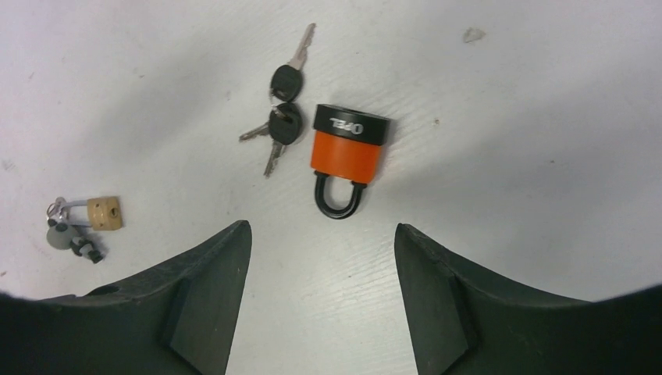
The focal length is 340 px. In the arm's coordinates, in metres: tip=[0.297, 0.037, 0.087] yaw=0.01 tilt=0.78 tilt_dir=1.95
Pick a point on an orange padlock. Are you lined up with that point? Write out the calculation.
Orange padlock: pixel (352, 130)
Where the gripper would land, going straight down: (362, 197)
Gap right in the image ~ -0.004 m
Gap up in the image ~ 0.043 m
Image right, in the arm's axes = (cos(yaw), sin(yaw)) = (cos(0.01), sin(0.01)) = (1.000, 0.010)
Image up, in the arm's axes = (-sin(yaw), cos(yaw)) = (-0.010, 1.000)
Move = gap right * image right + gap up * image up = -0.004 * (1.000, 0.010) + 0.043 * (-0.010, 1.000) = (-0.004, 0.043) m
New position = tip + move = (0.297, 0.037) + (-0.004, 0.043) = (0.293, 0.080) m
Length of the move = sqrt((-0.004)**2 + 0.043**2) = 0.043 m
Lined up (within 0.02 m)? 0.043 >= 0.02, so no
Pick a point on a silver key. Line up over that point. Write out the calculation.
Silver key: pixel (297, 62)
Where the gripper would land, going straight down: (362, 197)
Gap right in the image ~ -0.048 m
Gap up in the image ~ 0.089 m
Image right, in the arm's axes = (cos(yaw), sin(yaw)) = (cos(0.01), sin(0.01)) = (1.000, 0.010)
Image up, in the arm's axes = (-sin(yaw), cos(yaw)) = (-0.010, 1.000)
Move = gap right * image right + gap up * image up = -0.048 * (1.000, 0.010) + 0.089 * (-0.010, 1.000) = (-0.049, 0.089) m
New position = tip + move = (0.297, 0.037) + (-0.049, 0.089) = (0.248, 0.126) m
Length of the move = sqrt((-0.049)**2 + 0.089**2) = 0.102 m
Lined up already (within 0.02 m)? 0.102 >= 0.02, so no
